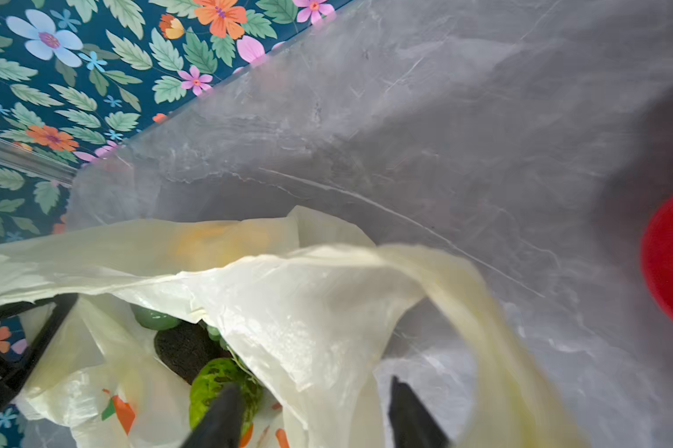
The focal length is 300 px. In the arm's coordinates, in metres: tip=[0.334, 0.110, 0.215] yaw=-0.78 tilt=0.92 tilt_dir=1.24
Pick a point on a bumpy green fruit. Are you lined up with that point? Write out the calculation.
Bumpy green fruit: pixel (210, 377)
Where the gripper would land if lowered straight down: (421, 364)
Offset right in the picture ≈ -0.134 m
Offset up in the picture ≈ -0.008 m
Picture right, in the arm's axes = (cos(yaw), sin(yaw)) = (cos(-0.78), sin(-0.78)) = (0.711, -0.703)
Picture up, in the arm's axes = (-sin(yaw), cos(yaw)) = (0.703, 0.711)
Move = offset right × picture right + offset up × picture up = -0.134 × (0.711, -0.703) + (-0.008) × (0.703, 0.711) = (-0.101, 0.089) m
New position = tip + move = (0.334, 0.110) + (-0.101, 0.089) = (0.233, 0.199) m
Distance to move = √((-0.101)² + 0.089²) = 0.135 m
Lined up (within 0.02 m)? 0.135 ≥ 0.02, so no
